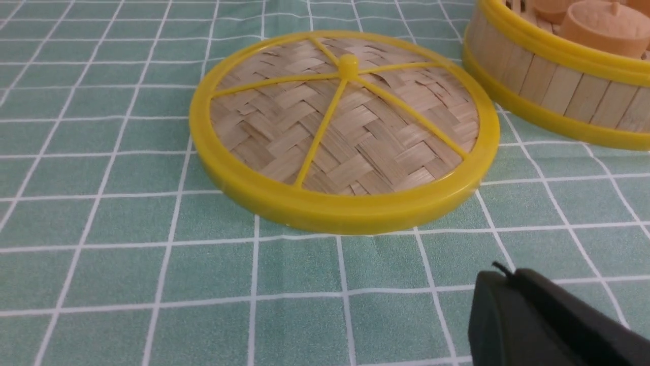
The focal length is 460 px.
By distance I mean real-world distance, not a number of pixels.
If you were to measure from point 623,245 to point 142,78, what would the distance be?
1.143 feet

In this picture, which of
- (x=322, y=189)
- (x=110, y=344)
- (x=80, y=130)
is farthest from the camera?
(x=80, y=130)

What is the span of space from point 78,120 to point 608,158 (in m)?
0.367

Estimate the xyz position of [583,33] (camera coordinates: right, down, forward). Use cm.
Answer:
(17.6, -10.7, 31.8)

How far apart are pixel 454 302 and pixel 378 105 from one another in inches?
5.17

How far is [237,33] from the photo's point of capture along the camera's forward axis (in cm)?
41.6

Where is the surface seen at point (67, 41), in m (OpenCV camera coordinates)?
(-0.223, -0.125, 0.393)

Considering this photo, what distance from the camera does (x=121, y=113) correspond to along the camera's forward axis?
32.6cm

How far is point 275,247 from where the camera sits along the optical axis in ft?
0.817

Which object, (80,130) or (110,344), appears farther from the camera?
(80,130)

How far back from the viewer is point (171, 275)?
9.17 inches

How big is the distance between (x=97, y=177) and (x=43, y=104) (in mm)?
97

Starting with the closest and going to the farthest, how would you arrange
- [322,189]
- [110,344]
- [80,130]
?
[110,344] → [322,189] → [80,130]

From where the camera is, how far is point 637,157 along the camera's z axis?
0.323 meters

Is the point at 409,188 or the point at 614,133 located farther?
the point at 614,133

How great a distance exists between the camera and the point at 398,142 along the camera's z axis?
0.915 feet

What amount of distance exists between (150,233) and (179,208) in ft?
0.071

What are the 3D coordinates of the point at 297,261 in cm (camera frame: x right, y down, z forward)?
(-1.6, 3.8, 24.3)

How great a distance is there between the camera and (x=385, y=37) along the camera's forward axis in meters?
0.387

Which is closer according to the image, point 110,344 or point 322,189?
point 110,344

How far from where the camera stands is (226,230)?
256 millimetres

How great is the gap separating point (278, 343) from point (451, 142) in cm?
16.2

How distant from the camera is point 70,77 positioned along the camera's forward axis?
0.355m
